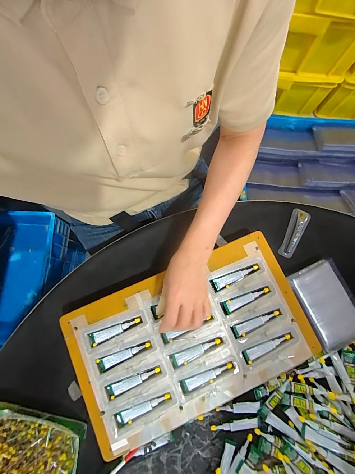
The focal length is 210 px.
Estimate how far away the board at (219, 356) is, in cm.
36.2
